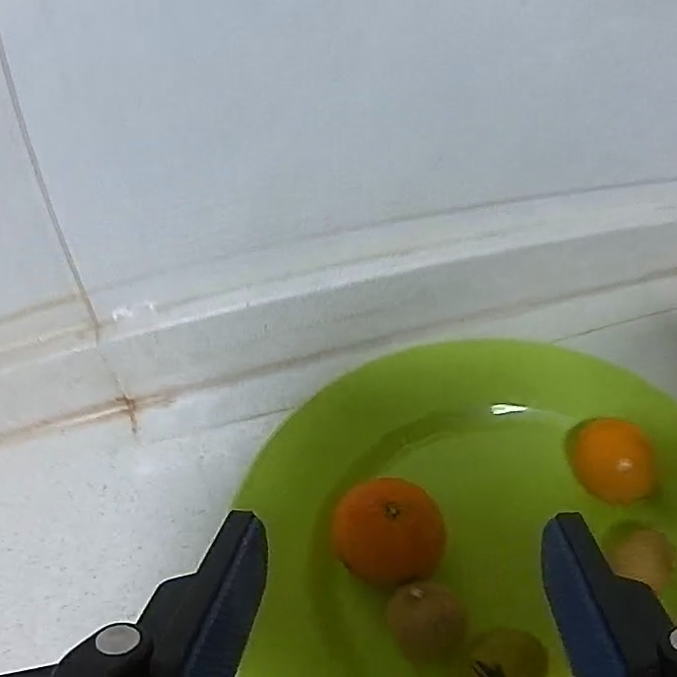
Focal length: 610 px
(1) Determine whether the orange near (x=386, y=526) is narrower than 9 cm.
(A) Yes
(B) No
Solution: A
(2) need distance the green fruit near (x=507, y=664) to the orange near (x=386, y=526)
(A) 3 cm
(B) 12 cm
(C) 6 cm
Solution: C
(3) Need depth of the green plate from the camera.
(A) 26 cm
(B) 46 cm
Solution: A
